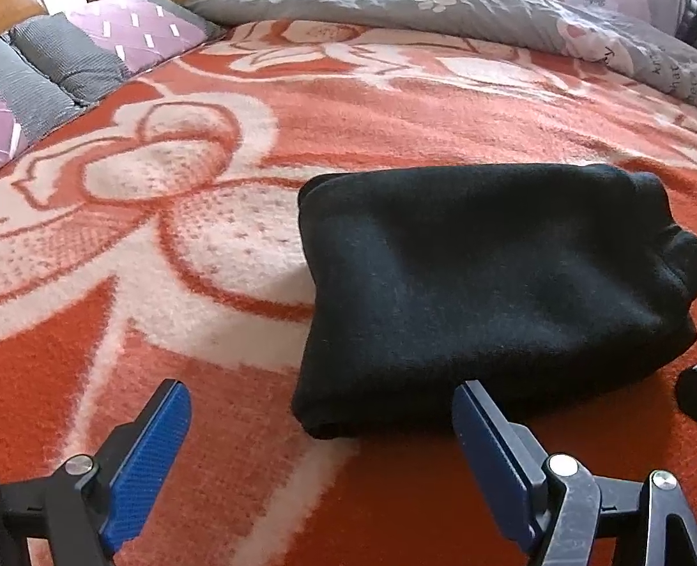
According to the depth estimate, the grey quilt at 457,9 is 29 inches from the camera.
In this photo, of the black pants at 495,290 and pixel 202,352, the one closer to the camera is the black pants at 495,290.
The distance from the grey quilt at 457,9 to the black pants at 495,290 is 34 inches.
